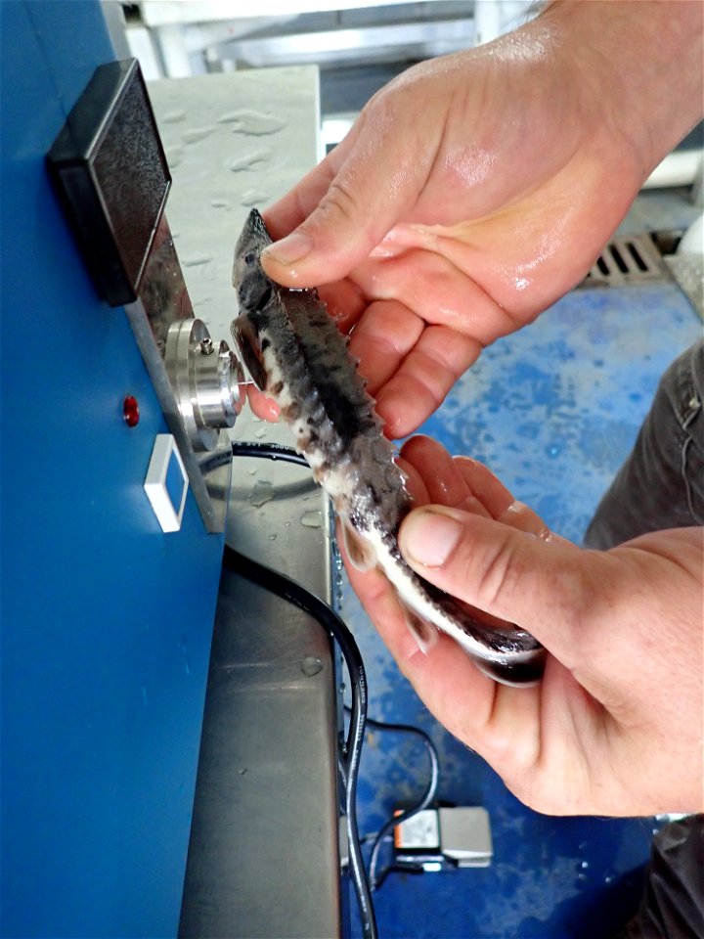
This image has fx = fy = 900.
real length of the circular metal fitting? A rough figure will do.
It's 48 mm long.
